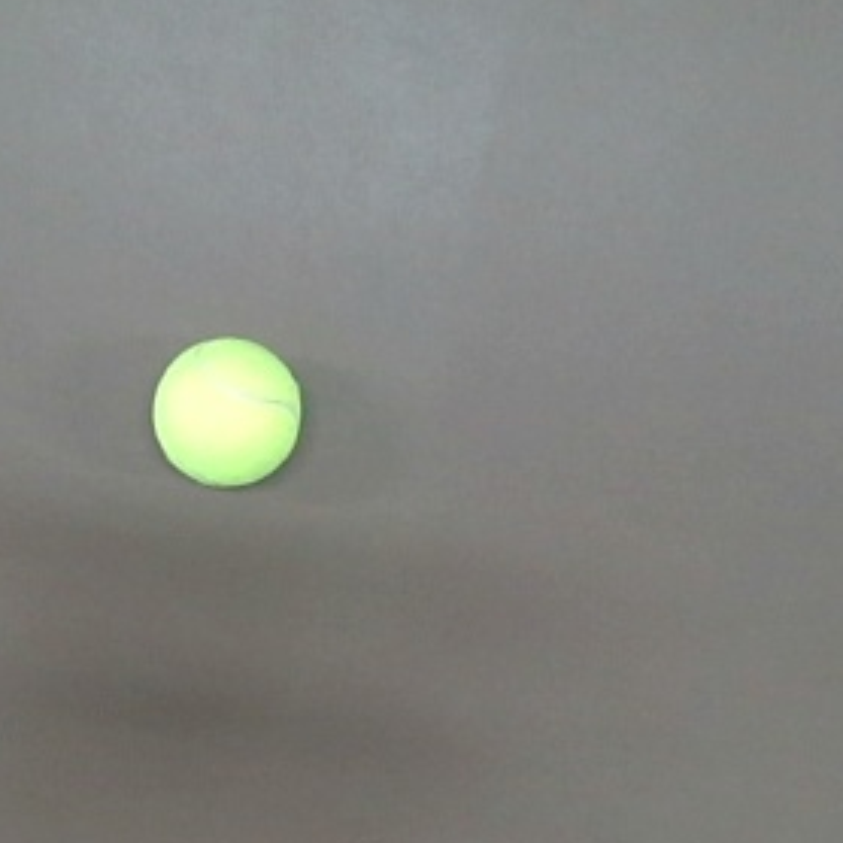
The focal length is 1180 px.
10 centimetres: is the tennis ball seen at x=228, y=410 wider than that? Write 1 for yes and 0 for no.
0
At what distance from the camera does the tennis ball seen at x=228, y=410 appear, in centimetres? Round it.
About 50 centimetres
